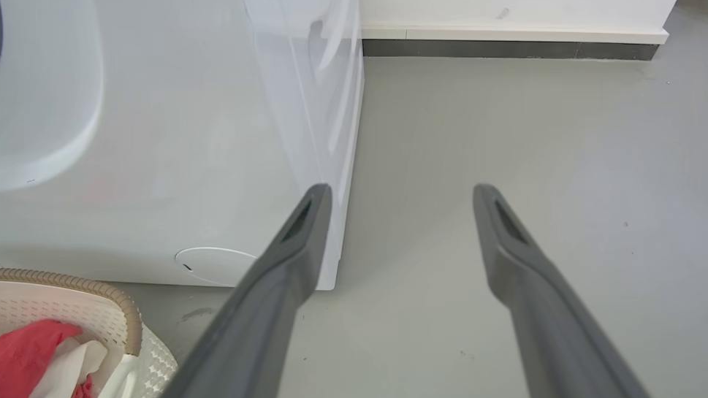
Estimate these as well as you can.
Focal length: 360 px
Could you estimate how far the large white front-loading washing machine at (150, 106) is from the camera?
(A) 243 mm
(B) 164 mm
A
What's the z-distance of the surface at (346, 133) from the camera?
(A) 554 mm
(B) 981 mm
A
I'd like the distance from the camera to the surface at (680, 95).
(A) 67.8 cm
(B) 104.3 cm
A
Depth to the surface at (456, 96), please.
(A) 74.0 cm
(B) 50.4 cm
A
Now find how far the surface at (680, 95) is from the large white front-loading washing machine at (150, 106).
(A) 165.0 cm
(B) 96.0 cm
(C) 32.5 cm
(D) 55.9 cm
B
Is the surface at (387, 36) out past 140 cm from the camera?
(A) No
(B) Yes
A
